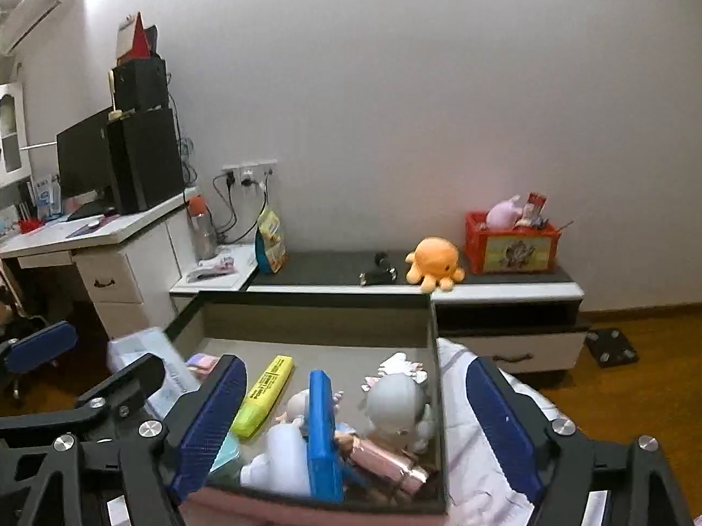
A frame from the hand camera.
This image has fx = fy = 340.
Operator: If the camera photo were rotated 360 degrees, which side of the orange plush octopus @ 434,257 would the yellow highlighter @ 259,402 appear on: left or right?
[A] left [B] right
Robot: A
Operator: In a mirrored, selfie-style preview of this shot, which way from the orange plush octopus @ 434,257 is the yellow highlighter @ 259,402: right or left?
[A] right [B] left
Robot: A
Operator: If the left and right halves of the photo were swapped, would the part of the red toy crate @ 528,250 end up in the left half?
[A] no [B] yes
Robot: B
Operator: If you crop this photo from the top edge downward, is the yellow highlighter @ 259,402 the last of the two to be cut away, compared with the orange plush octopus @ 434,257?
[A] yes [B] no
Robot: A
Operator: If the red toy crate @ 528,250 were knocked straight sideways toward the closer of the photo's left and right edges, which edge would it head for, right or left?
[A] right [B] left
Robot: A
